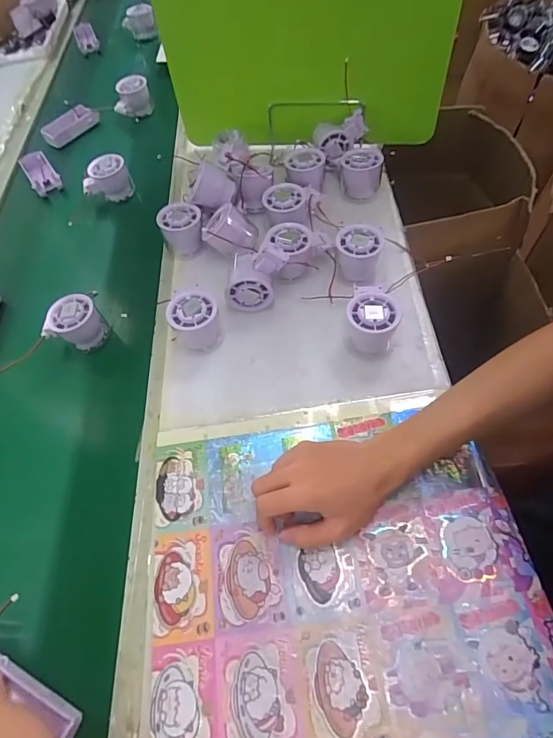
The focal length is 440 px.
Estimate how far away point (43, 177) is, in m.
0.772
